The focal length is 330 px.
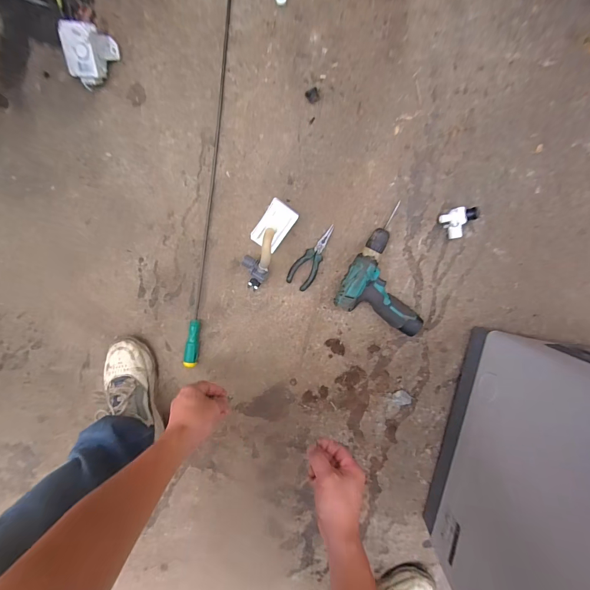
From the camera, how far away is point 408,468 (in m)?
0.815

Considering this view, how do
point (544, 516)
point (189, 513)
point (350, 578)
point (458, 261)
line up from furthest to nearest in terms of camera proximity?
point (189, 513) → point (458, 261) → point (544, 516) → point (350, 578)

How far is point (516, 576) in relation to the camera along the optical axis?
0.567m

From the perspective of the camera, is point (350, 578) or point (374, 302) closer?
point (350, 578)

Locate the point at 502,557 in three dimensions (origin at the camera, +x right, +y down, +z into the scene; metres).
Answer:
(0.370, 0.469, 0.591)

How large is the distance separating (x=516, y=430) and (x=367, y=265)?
41.4cm

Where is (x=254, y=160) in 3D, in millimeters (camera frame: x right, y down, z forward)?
(-86, -284, 700)

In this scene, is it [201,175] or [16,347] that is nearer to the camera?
[201,175]

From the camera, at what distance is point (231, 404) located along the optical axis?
792mm

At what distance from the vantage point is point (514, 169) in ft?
2.296

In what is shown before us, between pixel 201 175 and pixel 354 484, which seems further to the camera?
pixel 201 175

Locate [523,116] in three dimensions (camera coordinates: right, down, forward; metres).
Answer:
(0.468, -0.364, 0.678)

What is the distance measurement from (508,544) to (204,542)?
69.6 cm

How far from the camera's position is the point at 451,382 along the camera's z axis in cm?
79.3

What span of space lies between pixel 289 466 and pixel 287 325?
0.356 m

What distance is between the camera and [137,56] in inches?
25.97

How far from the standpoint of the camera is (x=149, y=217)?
2.426 feet

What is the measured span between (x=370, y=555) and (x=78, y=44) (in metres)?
1.269

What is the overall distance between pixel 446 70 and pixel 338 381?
2.291ft

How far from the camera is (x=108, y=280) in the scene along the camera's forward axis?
30.13 inches

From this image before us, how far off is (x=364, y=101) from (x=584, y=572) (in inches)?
34.42

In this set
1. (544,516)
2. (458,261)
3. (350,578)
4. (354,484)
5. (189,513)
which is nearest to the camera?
(350,578)

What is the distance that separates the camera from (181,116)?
68.4 cm
